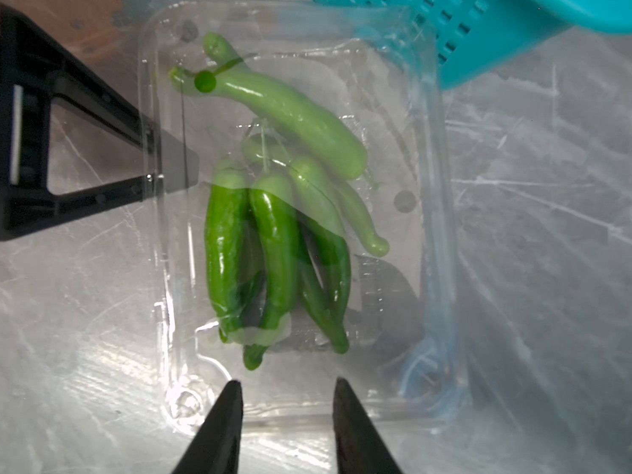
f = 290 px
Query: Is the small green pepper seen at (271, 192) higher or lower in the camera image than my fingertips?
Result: higher
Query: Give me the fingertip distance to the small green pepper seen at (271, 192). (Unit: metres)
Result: 0.079
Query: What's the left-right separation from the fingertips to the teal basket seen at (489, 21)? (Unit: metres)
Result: right 0.092
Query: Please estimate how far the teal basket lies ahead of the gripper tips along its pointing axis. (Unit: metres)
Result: 0.096
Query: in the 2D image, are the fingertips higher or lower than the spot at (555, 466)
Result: higher
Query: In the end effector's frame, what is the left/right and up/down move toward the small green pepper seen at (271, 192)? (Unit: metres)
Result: left 0.009, up 0.044
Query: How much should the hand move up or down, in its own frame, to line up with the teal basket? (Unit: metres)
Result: up 0.110
